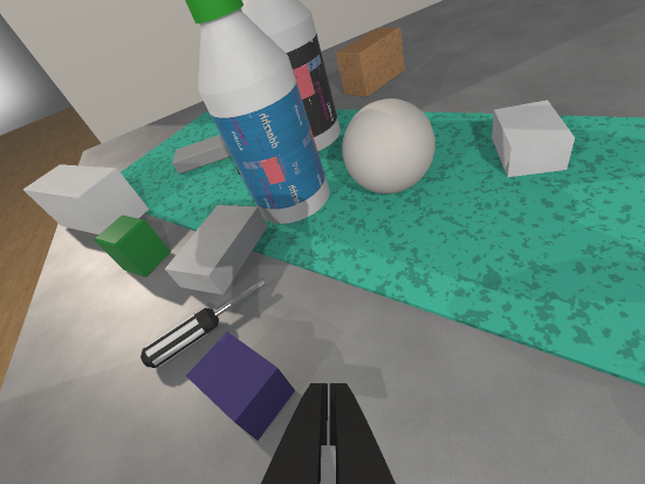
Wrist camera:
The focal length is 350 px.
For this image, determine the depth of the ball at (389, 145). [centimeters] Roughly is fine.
The ball at (389, 145) sits about 22 cm away.

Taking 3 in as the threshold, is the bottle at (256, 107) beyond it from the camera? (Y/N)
Y

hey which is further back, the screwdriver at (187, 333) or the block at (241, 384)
The screwdriver, it's more distant.

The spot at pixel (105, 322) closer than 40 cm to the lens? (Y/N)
Y

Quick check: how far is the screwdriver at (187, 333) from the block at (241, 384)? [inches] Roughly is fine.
approx 3 in

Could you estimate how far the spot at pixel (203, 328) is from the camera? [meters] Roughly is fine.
Roughly 0.21 m from the viewpoint.

